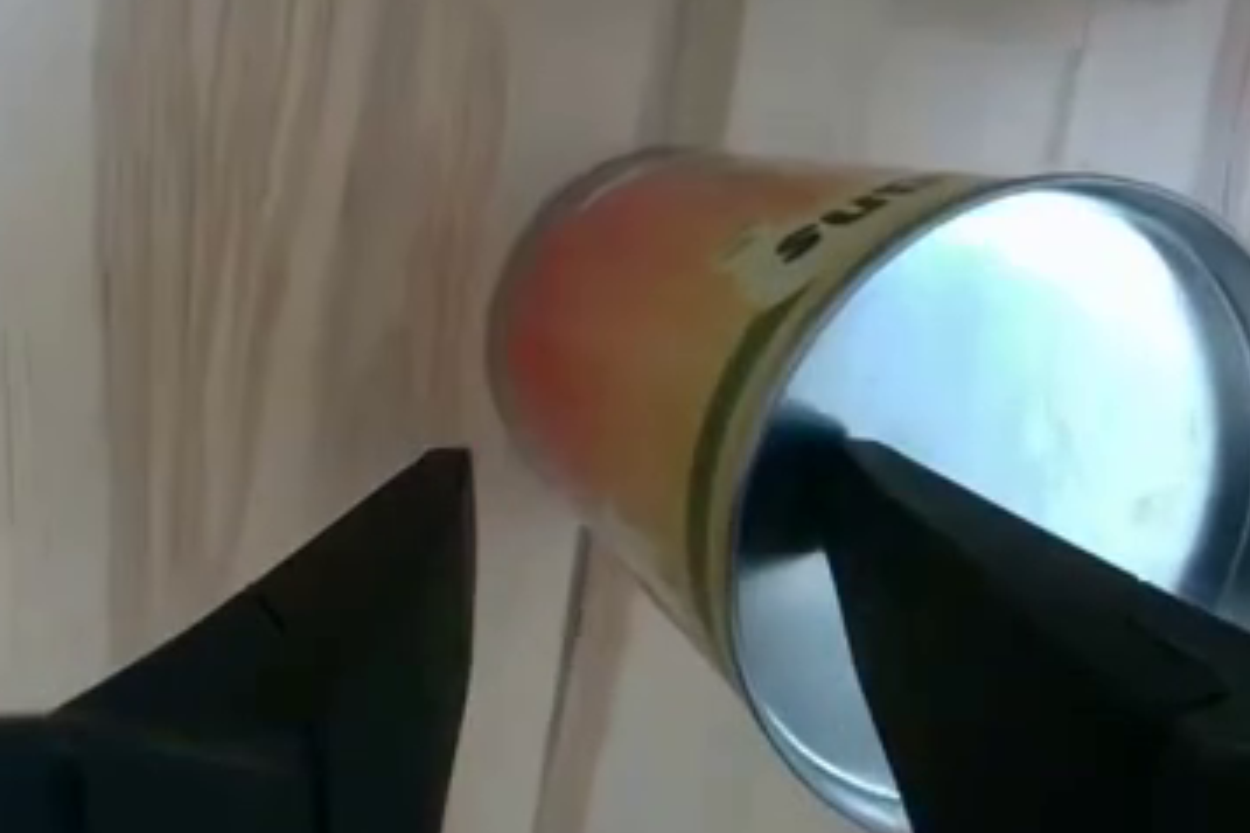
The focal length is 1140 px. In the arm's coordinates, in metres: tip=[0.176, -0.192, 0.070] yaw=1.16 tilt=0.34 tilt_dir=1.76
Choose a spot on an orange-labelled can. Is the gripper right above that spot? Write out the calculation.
Orange-labelled can: pixel (649, 351)
Going straight down, the gripper lands at: (651, 497)
Offset right in the picture ≈ 0.005 m
Offset up in the picture ≈ 0.011 m
Picture right, in the arm's axes = (cos(yaw), sin(yaw)) = (cos(1.16), sin(1.16)) = (0.399, 0.917)
Picture up, in the arm's axes = (-sin(yaw), cos(yaw)) = (-0.917, 0.399)
Move = offset right * picture right + offset up * picture up = 0.005 * (0.399, 0.917) + 0.011 * (-0.917, 0.399) = (-0.008, 0.009) m
Goal = tip + move = (0.176, -0.192) + (-0.008, 0.009) = (0.168, -0.183) m
Distance to move = sqrt((-0.008)^2 + 0.009^2) = 0.012 m
Lined up (within 0.02 m)? 0.012 < 0.02, so yes
